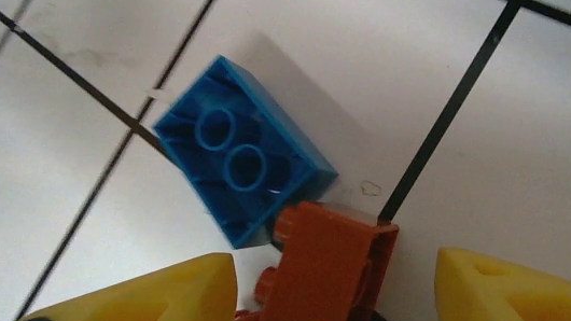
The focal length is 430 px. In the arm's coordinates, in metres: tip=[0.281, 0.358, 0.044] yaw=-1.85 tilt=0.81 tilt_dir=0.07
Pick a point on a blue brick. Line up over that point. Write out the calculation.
Blue brick: pixel (238, 155)
Spot straight below the gripper: (335, 273)
Offset right in the image: about -0.032 m
Offset up in the image: about 0.030 m
Image right, in the arm's axes = (cos(yaw), sin(yaw)) = (cos(-1.85), sin(-1.85)) = (-0.276, -0.961)
Image up, in the arm's axes = (-sin(yaw), cos(yaw)) = (0.961, -0.276)
Move = offset right * image right + offset up * image up = -0.032 * (-0.276, -0.961) + 0.030 * (0.961, -0.276) = (0.038, 0.022) m
Target = tip + move = (0.281, 0.358) + (0.038, 0.022) = (0.319, 0.380) m
Distance to move = sqrt(0.038^2 + 0.022^2) = 0.044 m
Already lined up (within 0.02 m)? 0.044 >= 0.02, so no
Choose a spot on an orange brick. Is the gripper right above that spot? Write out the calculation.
Orange brick: pixel (330, 284)
Spot straight below the gripper: (335, 273)
Offset right in the image: about -0.001 m
Offset up in the image: about -0.002 m
Image right, in the arm's axes = (cos(yaw), sin(yaw)) = (cos(-1.85), sin(-1.85)) = (-0.276, -0.961)
Image up, in the arm's axes = (-sin(yaw), cos(yaw)) = (0.961, -0.276)
Move = offset right * image right + offset up * image up = -0.001 * (-0.276, -0.961) + (-0.002) * (0.961, -0.276) = (-0.002, 0.002) m
Target = tip + move = (0.281, 0.358) + (-0.002, 0.002) = (0.279, 0.360) m
Distance to move = sqrt((-0.002)^2 + 0.002^2) = 0.003 m
Lined up (within 0.02 m)? 0.003 < 0.02, so yes
